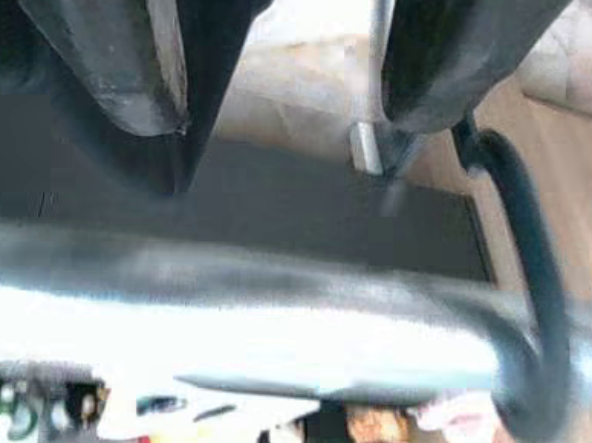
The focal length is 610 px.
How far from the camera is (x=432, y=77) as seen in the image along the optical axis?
0.08 metres

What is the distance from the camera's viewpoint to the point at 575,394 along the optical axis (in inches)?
3.57

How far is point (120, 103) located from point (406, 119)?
0.140 ft

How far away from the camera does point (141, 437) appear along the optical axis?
995 millimetres

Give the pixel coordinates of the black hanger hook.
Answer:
(530,260)

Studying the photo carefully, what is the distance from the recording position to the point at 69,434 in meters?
1.01

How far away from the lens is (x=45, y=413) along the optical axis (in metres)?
0.94

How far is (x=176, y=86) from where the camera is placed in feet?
0.29

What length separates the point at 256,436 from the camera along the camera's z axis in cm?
103.6

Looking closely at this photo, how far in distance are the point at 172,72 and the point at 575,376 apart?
0.236 feet

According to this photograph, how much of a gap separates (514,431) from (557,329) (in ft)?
0.06

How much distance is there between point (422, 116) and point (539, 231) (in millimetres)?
25

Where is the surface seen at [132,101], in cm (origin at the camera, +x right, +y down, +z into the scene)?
(-2.3, -1.7, 8.2)

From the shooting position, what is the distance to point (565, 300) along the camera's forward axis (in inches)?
3.74

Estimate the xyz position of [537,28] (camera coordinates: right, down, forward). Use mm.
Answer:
(27, -22, 69)
